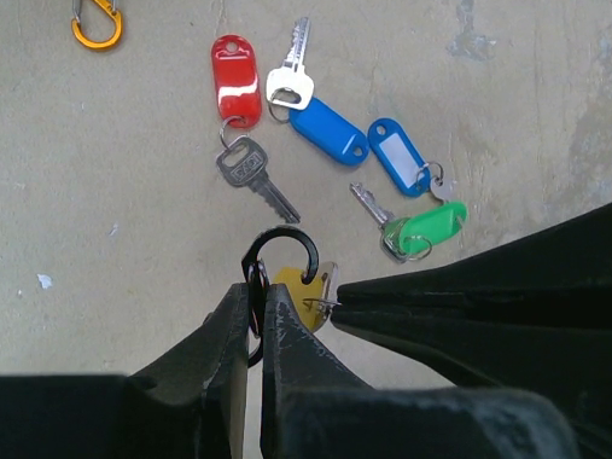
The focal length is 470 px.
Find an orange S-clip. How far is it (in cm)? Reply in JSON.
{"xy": [95, 11], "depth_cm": 22.3}
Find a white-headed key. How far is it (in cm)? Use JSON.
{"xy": [290, 79], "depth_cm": 24.7}
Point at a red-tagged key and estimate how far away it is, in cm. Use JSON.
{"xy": [235, 79], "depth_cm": 23.7}
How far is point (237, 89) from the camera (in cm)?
23.6
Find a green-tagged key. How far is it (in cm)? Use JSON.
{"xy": [431, 228], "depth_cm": 25.9}
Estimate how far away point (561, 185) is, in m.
0.302
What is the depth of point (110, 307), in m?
0.216
